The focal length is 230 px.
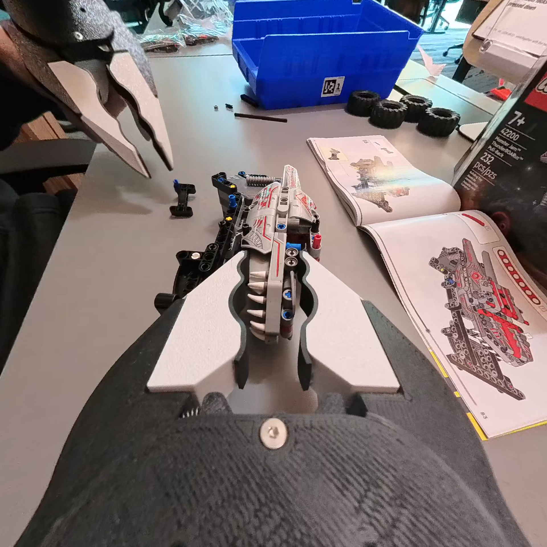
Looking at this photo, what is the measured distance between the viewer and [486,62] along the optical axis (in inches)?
11.98

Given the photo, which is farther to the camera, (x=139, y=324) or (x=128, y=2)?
(x=128, y=2)

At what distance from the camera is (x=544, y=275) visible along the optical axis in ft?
0.674

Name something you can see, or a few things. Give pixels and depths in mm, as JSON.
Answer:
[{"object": "blue bin", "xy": [319, 53], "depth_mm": 370}, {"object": "open instruction booklet", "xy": [414, 251], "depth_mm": 216}, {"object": "grey table", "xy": [103, 296], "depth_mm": 194}, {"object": "black axle", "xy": [260, 117], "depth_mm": 402}]

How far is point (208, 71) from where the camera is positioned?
0.559 meters

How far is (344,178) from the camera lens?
29.4 cm

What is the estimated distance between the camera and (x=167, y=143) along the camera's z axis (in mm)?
235

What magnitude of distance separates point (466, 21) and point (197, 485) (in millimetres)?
2657

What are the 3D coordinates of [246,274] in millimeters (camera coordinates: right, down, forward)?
(-15, 1, 127)

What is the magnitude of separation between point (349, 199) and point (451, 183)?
0.501 ft

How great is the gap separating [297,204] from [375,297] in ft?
0.348

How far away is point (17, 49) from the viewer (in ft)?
0.591

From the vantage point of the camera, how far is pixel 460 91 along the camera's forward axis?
1.667 ft

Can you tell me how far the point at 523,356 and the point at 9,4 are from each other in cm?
46.7

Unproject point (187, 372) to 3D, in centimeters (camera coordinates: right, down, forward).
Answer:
(-2.5, 2.8, 6.6)

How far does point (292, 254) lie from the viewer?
0.443ft

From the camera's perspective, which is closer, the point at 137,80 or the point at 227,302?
the point at 227,302
